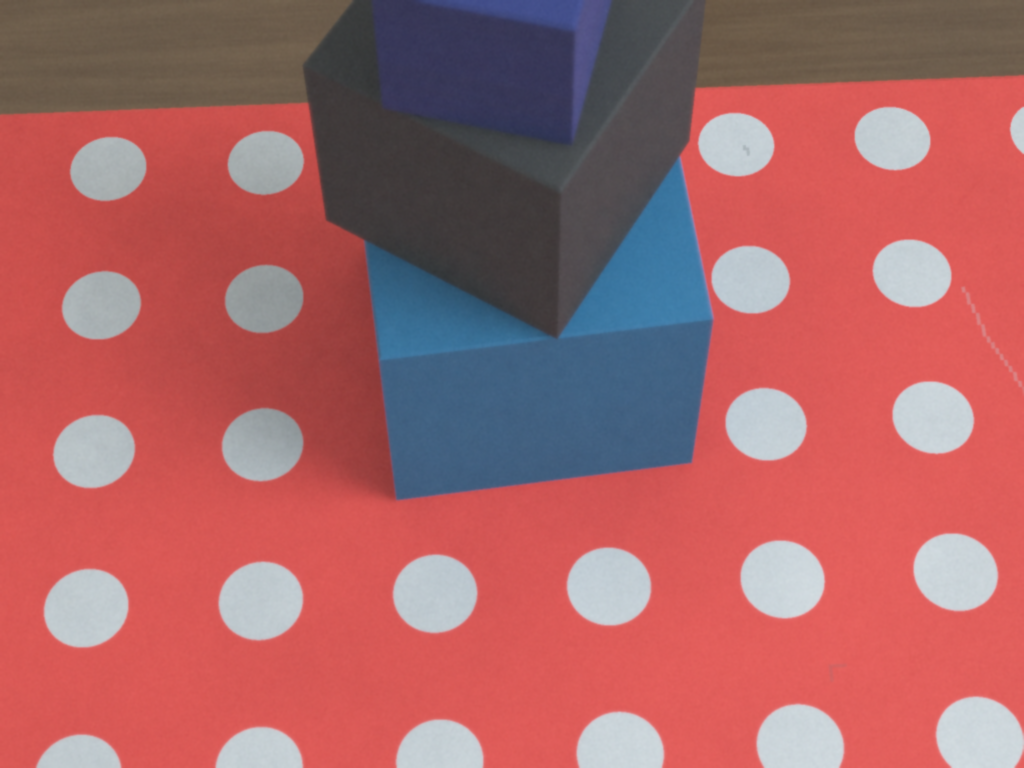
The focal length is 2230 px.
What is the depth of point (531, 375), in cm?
37.5
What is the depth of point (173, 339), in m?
0.43
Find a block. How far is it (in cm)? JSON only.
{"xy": [504, 186], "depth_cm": 33.2}
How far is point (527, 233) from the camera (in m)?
0.34
